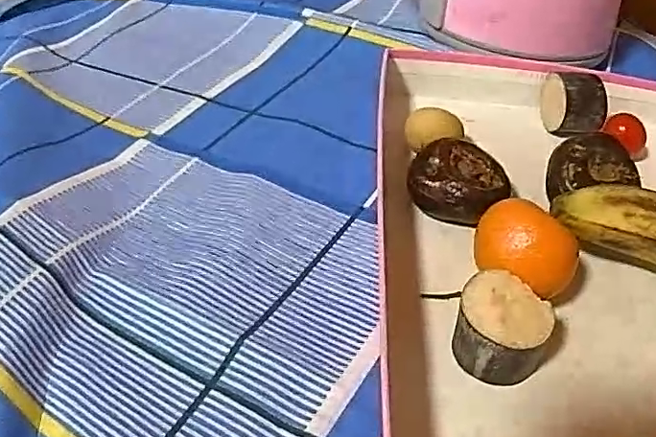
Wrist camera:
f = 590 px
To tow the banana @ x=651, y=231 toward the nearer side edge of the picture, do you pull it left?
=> no
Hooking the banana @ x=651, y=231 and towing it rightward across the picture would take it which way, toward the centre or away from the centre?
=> away from the centre
